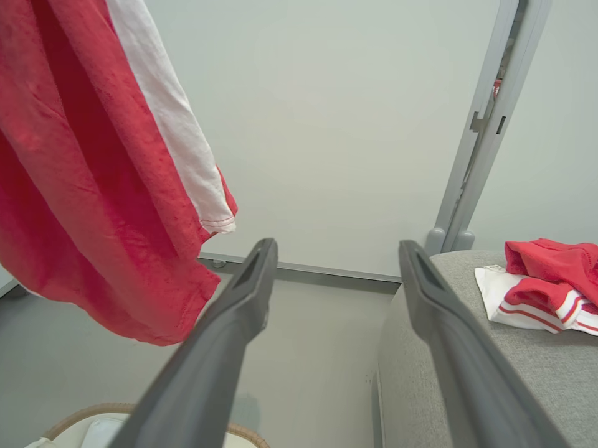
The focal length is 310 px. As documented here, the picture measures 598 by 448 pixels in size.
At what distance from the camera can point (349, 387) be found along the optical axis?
60.4cm

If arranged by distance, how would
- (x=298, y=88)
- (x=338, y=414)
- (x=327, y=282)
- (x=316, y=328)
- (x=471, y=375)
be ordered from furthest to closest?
(x=327, y=282) → (x=316, y=328) → (x=298, y=88) → (x=338, y=414) → (x=471, y=375)

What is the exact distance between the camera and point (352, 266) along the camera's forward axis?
80.0 cm

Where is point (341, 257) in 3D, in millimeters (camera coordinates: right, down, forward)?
(113, 87, 794)

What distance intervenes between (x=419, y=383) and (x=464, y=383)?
1.006 ft

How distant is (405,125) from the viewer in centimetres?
62.7

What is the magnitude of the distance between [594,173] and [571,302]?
543 millimetres

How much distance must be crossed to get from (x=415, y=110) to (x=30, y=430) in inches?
36.78

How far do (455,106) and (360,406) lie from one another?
2.055 feet

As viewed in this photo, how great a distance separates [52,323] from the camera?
75.1 cm

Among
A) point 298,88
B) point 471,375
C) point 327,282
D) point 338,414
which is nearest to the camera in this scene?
point 471,375

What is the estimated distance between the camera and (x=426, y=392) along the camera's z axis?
29.2 centimetres

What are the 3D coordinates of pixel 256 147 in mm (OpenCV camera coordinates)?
(-92, -169, 707)

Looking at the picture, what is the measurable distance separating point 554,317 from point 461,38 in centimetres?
51.5

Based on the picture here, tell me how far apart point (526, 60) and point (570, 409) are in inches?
23.36

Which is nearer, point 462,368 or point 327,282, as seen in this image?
point 462,368

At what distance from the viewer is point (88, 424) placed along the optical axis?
40.1cm

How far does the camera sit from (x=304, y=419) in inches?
21.60

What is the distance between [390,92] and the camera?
60.7cm

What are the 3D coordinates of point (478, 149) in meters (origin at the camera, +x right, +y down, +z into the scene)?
(0.377, -0.158, 0.620)

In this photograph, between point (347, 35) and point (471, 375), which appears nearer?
point (471, 375)

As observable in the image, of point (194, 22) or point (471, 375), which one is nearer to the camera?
point (471, 375)

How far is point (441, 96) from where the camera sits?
23.29 inches
